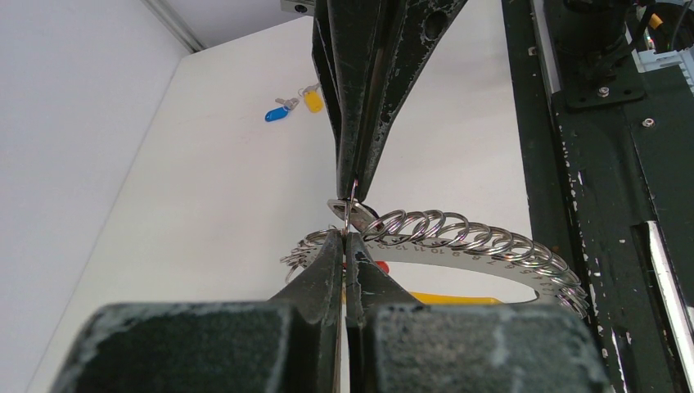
Operator: Let me know the depth of the point at 531,106.
A. 426 millimeters
B. 807 millimeters
Robot: A.
Operator: Answer this for the image: the point at 624,44 closer to the camera than the point at 624,211?
A. Yes
B. No
Robot: B.
Operator: Give me the range from the camera to the point at 189,277.
A. 505 millimeters
B. 913 millimeters
Robot: A.
Operator: Check if the point at 371,134 is closer to camera than the point at 412,96.
A. Yes
B. No
Robot: A.
